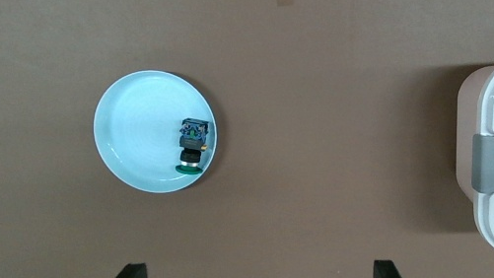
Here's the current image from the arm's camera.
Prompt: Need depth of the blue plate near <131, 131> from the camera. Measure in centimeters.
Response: about 57.8 centimeters

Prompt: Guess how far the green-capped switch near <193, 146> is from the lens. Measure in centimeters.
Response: about 55.1 centimeters

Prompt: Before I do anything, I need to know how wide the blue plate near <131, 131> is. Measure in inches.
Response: about 7.4 inches

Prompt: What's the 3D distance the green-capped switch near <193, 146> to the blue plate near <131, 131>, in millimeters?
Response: about 107 millimeters

